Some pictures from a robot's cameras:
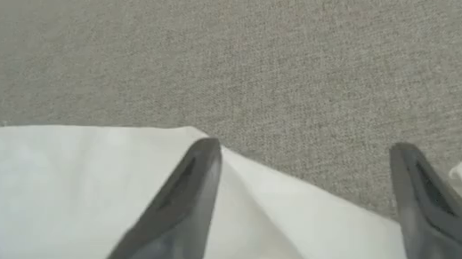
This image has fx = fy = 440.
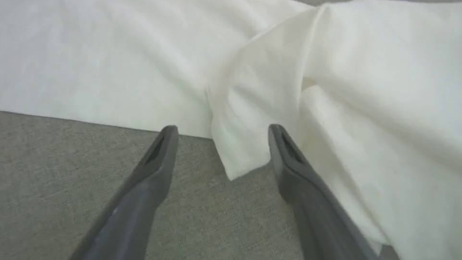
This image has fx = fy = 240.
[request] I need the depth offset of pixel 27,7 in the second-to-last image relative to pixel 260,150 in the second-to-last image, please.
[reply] About 16.3 cm further away.
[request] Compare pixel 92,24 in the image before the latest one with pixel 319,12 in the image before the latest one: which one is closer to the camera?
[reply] Should be pixel 319,12 in the image before the latest one.
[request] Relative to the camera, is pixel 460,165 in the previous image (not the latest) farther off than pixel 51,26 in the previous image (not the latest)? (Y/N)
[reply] N
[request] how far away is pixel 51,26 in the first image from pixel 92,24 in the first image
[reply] I get 3.6 cm.
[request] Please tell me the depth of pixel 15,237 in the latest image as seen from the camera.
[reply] Its depth is about 13.1 cm.
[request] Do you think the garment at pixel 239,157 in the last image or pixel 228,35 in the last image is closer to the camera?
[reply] I'd say the garment at pixel 239,157 in the last image.
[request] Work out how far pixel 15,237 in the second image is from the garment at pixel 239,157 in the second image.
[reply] Estimated: 14.3 cm.
